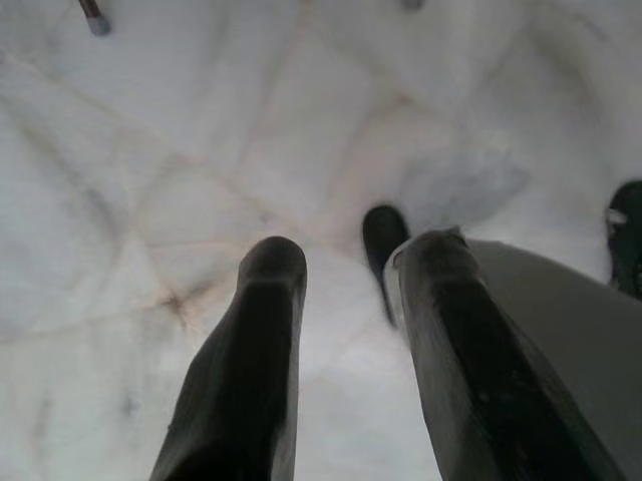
viewer distance to the point at x=407, y=43 (metres) ... 0.55
the point at x=573, y=90 / the point at x=522, y=345 distance (metres) ... 0.60
camera distance difference the point at x=326, y=104 vs the point at x=522, y=345 (metres) ... 0.50
the point at x=400, y=35 z-depth (metres) ... 0.55
lens-to-point at x=438, y=48 distance (metres) ... 0.55
distance between the point at x=438, y=48 and the point at x=198, y=94 (metres) ... 0.34
estimated depth of the point at x=573, y=90 (metres) ... 0.54
